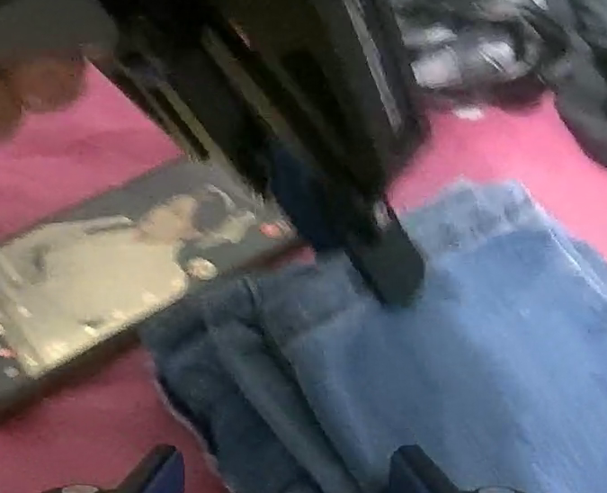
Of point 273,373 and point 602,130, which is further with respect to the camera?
point 602,130

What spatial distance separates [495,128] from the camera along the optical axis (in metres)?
0.370

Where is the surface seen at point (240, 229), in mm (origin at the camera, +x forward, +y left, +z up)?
(274, 25, 7)

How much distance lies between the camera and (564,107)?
368mm

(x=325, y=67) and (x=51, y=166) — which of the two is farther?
(x=51, y=166)

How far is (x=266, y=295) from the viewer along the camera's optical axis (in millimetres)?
213

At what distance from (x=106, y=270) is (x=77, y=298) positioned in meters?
0.017

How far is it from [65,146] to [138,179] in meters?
0.058

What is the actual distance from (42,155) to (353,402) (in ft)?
0.701

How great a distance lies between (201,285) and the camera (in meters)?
0.250

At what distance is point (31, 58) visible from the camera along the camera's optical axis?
0.374 ft

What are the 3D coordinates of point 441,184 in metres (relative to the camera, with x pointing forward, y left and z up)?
(0.326, -0.067, 0.031)

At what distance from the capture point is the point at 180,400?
0.204 meters

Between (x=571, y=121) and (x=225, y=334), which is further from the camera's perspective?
(x=571, y=121)

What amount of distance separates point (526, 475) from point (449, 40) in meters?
0.241

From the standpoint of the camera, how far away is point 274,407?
0.621ft

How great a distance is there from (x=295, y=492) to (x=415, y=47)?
0.245 metres

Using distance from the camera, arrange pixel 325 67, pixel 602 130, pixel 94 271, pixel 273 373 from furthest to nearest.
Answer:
pixel 602 130 → pixel 94 271 → pixel 273 373 → pixel 325 67

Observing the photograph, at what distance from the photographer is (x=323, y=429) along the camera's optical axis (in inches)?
7.39

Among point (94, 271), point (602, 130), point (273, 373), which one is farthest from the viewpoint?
point (602, 130)

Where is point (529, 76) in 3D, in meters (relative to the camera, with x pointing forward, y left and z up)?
(0.382, -0.134, 0.103)

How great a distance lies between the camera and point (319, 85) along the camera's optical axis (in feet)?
0.370

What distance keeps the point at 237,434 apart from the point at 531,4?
0.314m
